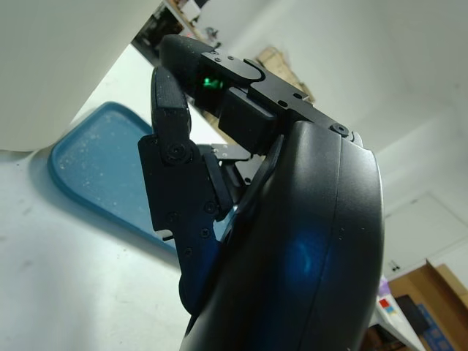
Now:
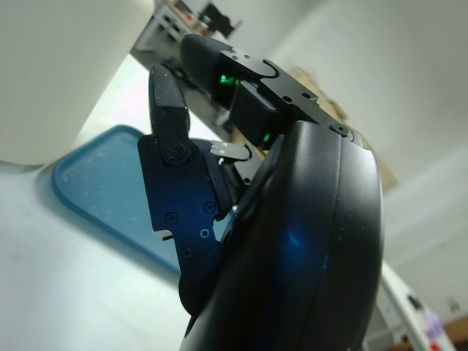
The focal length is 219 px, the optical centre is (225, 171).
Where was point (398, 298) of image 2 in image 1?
hidden
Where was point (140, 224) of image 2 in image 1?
[145, 214]
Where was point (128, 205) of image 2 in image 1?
[131, 193]
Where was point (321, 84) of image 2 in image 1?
[293, 65]
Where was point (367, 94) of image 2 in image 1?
[334, 78]
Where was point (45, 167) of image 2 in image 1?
[36, 153]
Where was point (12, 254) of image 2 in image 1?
[20, 258]
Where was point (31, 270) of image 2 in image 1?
[44, 275]
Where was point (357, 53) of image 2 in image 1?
[327, 36]
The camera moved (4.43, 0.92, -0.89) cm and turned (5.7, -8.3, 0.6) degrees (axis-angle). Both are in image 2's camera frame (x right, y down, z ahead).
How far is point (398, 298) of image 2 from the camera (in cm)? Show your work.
Same point in image 1: hidden, so can't triangulate
Depth by eye ≈ 115.5 cm
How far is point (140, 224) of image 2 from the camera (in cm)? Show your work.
Same point in image 1: (145, 214)
Lens distortion: small
Corrected for the turn = (145, 214) rotated by (-5.7, 8.3, -0.6) degrees = (178, 236)
Disparity in x = 178 - 140 = 38 px
Pixels from centre = 178 - 225 = -47 px
Depth = (focal length * move right - pixels from centre * move ahead) / disparity = (219 * 4.43 - (-47) * (-0.89)) / 38 = (970.17 - 41.83) / 38 = 928.34 / 38 = 24.4 cm
